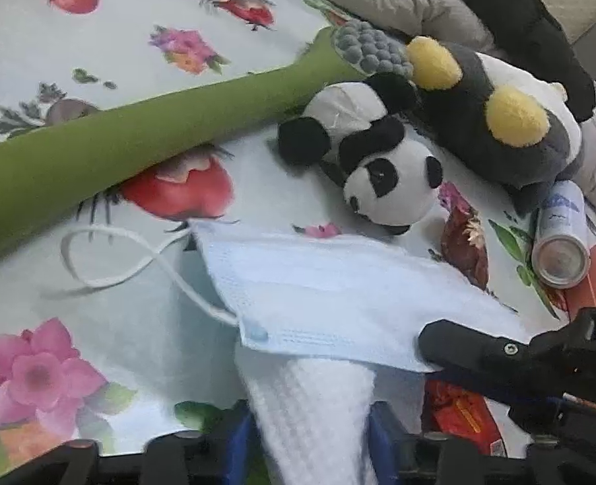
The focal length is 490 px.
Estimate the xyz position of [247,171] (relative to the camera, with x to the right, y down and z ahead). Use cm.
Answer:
(-2.8, -4.0, 27.3)

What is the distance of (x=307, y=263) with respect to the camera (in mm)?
202

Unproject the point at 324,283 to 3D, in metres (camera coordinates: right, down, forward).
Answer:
(0.010, 0.016, 0.194)

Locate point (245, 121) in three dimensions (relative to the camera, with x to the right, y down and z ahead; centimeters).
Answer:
(-3.0, -7.1, 28.1)

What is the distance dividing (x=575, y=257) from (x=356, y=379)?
368mm

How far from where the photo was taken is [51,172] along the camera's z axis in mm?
166

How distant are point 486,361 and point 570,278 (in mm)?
319

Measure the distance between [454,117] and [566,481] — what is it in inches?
16.84

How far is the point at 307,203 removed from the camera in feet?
0.947

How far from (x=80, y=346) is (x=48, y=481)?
8.2 cm

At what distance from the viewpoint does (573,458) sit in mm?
81

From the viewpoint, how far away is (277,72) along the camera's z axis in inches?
12.41

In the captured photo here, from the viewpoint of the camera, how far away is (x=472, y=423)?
0.234m

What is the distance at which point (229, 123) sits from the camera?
26.5 cm

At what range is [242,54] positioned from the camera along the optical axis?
0.360m

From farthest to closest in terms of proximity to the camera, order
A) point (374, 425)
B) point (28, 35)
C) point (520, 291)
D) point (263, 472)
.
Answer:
point (520, 291), point (28, 35), point (263, 472), point (374, 425)

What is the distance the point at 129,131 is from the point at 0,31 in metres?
0.099

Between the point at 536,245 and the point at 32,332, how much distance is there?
43.3 cm

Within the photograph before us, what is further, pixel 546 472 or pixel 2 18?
pixel 2 18

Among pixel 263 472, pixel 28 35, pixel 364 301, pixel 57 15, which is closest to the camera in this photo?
pixel 263 472

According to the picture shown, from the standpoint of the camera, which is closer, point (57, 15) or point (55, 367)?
point (55, 367)

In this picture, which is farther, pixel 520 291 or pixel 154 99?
pixel 520 291

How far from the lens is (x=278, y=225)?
0.260 meters
